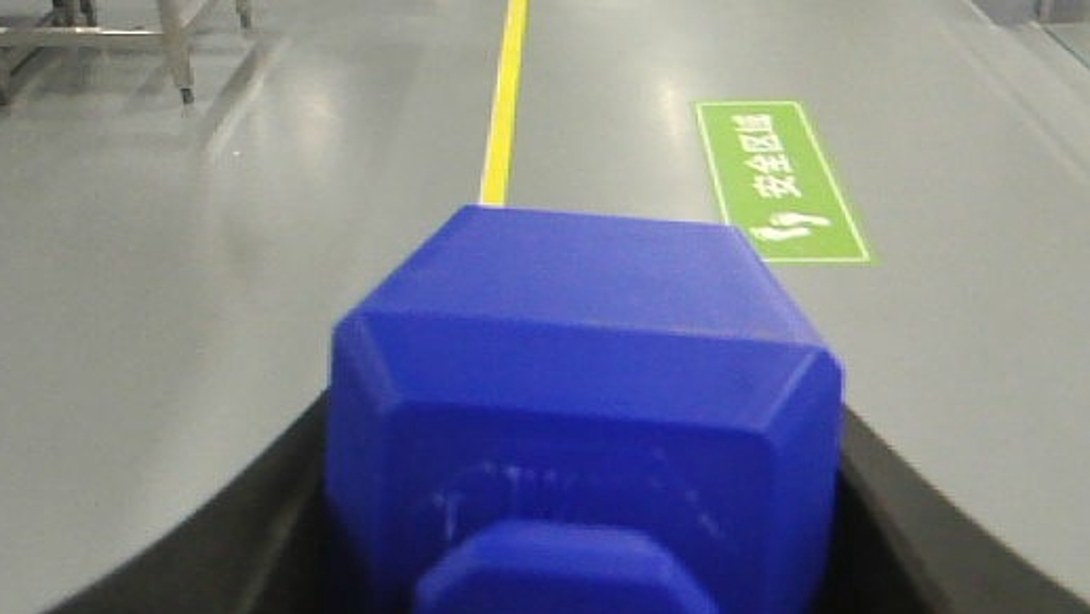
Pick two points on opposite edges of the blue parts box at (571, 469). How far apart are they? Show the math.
Actual size: about 4.4 cm
Opposite edges: (327, 448), (831, 492)
Apparent size = sqrt((831 - 327)^2 + (492 - 448)^2) = 506 px
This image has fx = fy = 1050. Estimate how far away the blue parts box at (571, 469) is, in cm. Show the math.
Depth = focal length * actual size / apparent size = 1050 * 4.4 / 506 = 9.1 cm
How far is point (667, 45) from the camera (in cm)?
304.9
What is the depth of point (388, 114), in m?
2.633
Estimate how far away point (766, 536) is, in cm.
8.4
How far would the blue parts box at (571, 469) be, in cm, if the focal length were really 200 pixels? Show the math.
Depth = focal length * actual size / apparent size = 200 * 4.4 / 506 = 1.7 cm
